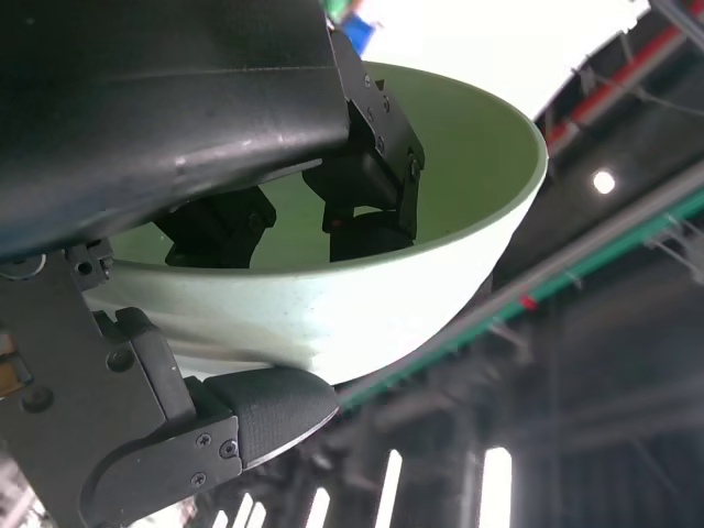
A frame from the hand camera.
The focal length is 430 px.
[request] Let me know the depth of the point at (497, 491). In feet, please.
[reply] 10.1 feet
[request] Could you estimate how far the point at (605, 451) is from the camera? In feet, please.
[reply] 9.2 feet
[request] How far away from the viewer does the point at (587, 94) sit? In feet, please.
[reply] 11.6 feet
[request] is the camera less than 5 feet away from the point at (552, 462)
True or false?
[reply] False
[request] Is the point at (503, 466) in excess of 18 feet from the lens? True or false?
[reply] False
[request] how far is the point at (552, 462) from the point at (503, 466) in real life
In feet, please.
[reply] 1.1 feet
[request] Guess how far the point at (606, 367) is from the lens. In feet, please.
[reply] 9.6 feet
